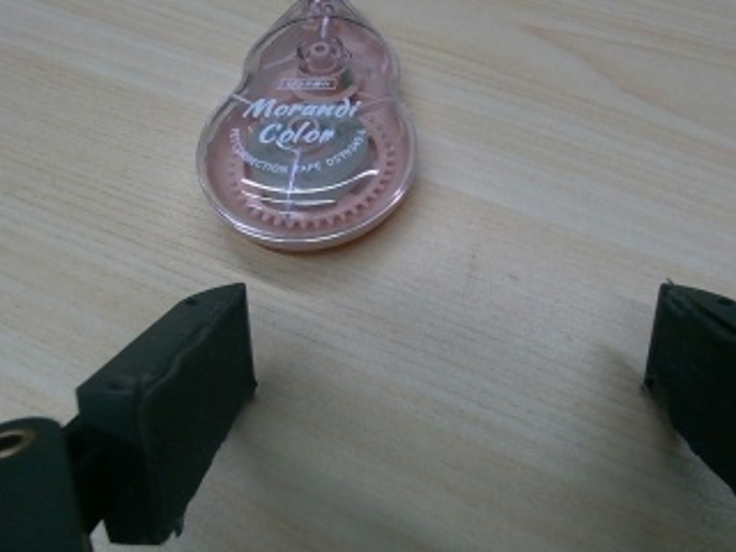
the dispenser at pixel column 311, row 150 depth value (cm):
11
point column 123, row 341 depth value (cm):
11
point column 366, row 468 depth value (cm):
10
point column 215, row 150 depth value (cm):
12
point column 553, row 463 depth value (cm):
9
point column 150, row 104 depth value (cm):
15
